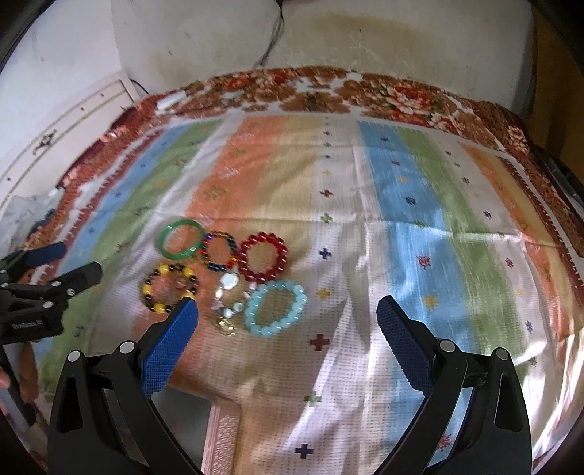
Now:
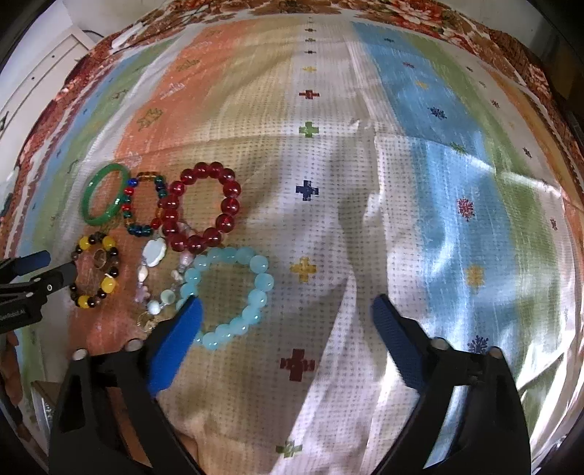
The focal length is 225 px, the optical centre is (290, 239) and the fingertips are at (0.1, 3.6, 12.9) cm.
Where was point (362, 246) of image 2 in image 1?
[355, 283]
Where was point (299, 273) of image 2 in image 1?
[320, 295]
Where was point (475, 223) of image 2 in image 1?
[431, 270]
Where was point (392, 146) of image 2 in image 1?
[375, 227]
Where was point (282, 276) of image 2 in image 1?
[311, 297]
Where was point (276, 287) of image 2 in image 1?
[308, 302]
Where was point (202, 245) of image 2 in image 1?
[265, 279]
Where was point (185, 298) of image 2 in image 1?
[251, 308]
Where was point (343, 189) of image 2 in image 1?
[345, 253]
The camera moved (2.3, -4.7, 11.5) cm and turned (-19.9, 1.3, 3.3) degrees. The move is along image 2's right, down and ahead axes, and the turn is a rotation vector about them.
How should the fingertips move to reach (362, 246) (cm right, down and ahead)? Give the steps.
Match in image 1: (355, 283)
Lens distortion: small
With the camera's turn undone = (355, 283) rotated by (19.9, -1.3, -3.3) degrees = (349, 200)
Disparity in y = 200 - 246 = -46 px
Pixels from centre = 200 - 239 = -39 px
Depth = (focal length * move down - pixels from centre * move ahead) / disparity = (225 * (-4.7) - (-39) * 11.5) / (-46) = (-1057.5 - (-448.5)) / (-46) = -609 / (-46) = 13.2 cm
Right of the camera = (x - centre x) * depth / focal length = (362 - 290) * 13.2 / 225 = 4.2 cm
Down from the camera = (y - centre y) * depth / focal length = (246 - 239) * 13.2 / 225 = 0.4 cm
Offset = (right, down, depth) - fingertips = (4.2, 0.4, 13.2) - (0.1, 3.6, 12.9) = (4.1, -3.2, 0.3) cm
Is that point where the fingertips would close? no
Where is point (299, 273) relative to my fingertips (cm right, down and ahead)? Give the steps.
Match in image 1: (320, 295)
Lens distortion: small
With the camera's turn undone = (320, 295) rotated by (19.9, -1.3, -3.3) degrees = (315, 214)
Disparity in y = 214 - 273 = -59 px
Pixels from centre = 214 - 239 = -25 px
Depth = (focal length * move down - pixels from centre * move ahead) / disparity = (225 * (-4.7) - (-25) * 11.5) / (-59) = (-1057.5 - (-287.5)) / (-59) = -770 / (-59) = 13.1 cm
Right of the camera = (x - centre x) * depth / focal length = (299 - 290) * 13.1 / 225 = 0.5 cm
Down from the camera = (y - centre y) * depth / focal length = (273 - 239) * 13.1 / 225 = 2.0 cm
Offset = (right, down, depth) - fingertips = (0.5, 2.0, 13.1) - (0.1, 3.6, 12.9) = (0.4, -1.6, 0.2) cm
Is that point where the fingertips would close? maybe
